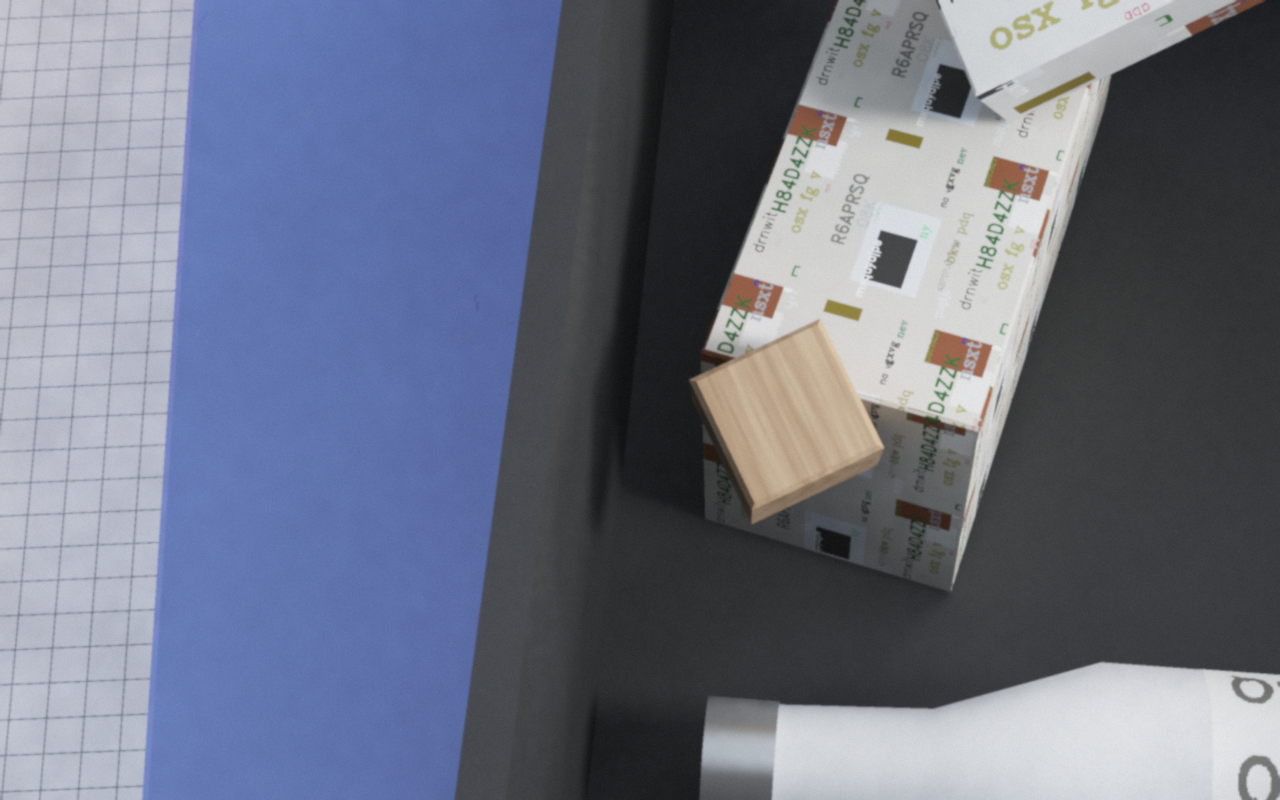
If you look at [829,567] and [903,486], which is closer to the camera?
[903,486]

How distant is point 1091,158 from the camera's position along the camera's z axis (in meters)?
0.731

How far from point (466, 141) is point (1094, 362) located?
0.627ft

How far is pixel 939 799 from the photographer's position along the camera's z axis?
0.597 metres

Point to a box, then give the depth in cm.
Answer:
(903, 276), 60.8 cm

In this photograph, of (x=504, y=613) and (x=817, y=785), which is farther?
(x=817, y=785)

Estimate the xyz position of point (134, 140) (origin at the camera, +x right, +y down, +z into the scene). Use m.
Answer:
(-0.294, -0.151, 1.491)

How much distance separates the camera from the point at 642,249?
705mm

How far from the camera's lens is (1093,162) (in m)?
0.730

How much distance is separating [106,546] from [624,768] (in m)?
0.771

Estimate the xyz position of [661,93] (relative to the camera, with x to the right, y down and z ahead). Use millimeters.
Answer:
(6, -88, 736)

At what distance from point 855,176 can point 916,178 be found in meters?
0.015

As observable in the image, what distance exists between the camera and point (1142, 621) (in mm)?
663

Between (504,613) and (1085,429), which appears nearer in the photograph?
(504,613)

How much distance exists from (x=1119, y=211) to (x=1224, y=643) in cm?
13.2

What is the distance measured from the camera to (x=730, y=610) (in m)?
0.668

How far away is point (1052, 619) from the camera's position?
664 millimetres

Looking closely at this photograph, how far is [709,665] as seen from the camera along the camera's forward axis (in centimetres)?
66.1
